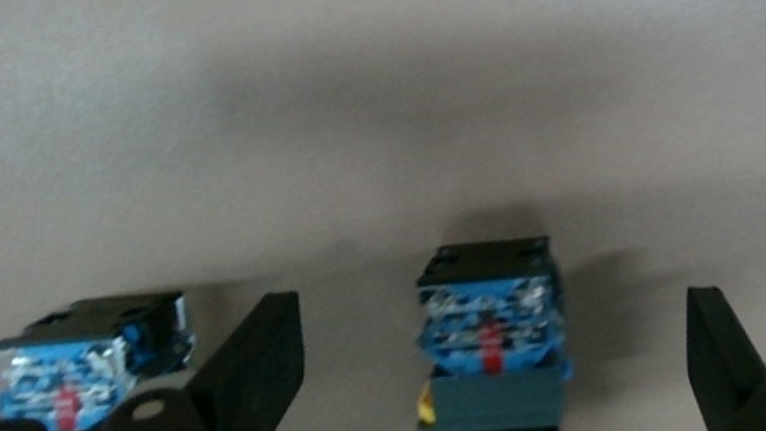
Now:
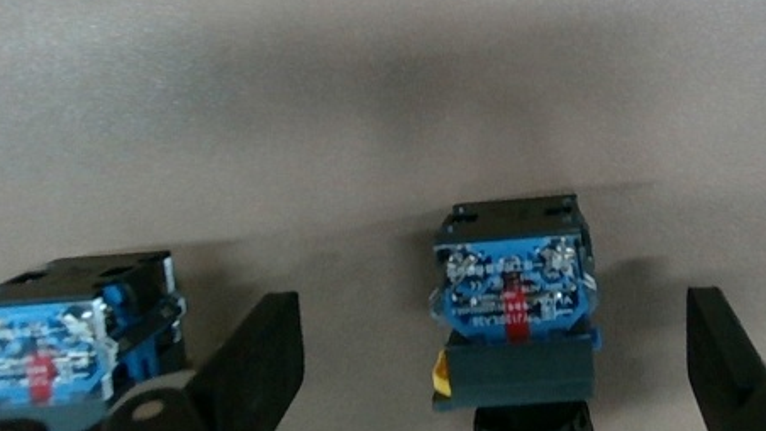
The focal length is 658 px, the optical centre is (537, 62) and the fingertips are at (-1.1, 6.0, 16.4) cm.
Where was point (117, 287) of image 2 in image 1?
[135, 326]
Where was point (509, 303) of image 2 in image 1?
[484, 339]
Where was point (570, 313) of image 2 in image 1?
[540, 346]
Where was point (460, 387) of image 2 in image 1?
[443, 415]
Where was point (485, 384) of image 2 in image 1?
[466, 412]
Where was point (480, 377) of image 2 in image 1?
[461, 406]
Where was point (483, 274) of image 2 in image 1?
[462, 312]
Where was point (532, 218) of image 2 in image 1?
[507, 260]
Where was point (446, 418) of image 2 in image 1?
out of view
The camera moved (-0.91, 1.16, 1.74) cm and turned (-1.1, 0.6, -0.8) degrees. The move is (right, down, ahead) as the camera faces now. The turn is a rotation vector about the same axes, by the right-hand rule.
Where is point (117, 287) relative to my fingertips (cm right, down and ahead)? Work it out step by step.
Same point in image 1: (135, 326)
Lens distortion: small
With the camera's turn undone = (135, 326) rotated by (1.1, -0.6, 0.8) degrees = (125, 307)
Shift in y = 307 - 287 = 20 px
Pixels from centre = 307 - 62 = 245 px
Depth = (focal length * move down - pixels from centre * move ahead) / shift = (658 * 1.16 - 245 * 1.74) / 20 = (763.28 - 426.3) / 20 = 336.98 / 20 = 16.8 cm
Right of the camera: about -10.8 cm
Down from the camera: about 5.9 cm
From the fingertips = (right, down, depth) - fingertips = (-10.8, 5.9, 16.8) - (-1.1, 6.0, 16.4) = (-9.7, -0.1, 0.4) cm
Between the fingers? no
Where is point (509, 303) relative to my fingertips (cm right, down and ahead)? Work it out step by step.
Same point in image 1: (484, 339)
Lens distortion: small
With the camera's turn undone = (484, 339) rotated by (1.1, -0.6, 0.8) degrees = (474, 324)
Shift in x = 474 - 509 = -35 px
Pixels from centre = 474 - 537 = -63 px
Depth = (focal length * move right - pixels from centre * move ahead) / shift = (658 * (-0.91) - (-63) * 1.74) / (-35) = (-598.78 - (-109.62)) / (-35) = -489.16 / (-35) = 14.0 cm
Right of the camera = (x - centre x) * depth / focal length = (509 - 537) * 14.0 / 658 = -0.6 cm
Down from the camera = (y - centre y) * depth / focal length = (303 - 62) * 14.0 / 658 = 5.1 cm
From the fingertips = (right, down, depth) - fingertips = (-0.6, 5.1, 14.0) - (-1.1, 6.0, 16.4) = (0.5, -0.9, -2.4) cm
Between the fingers? maybe
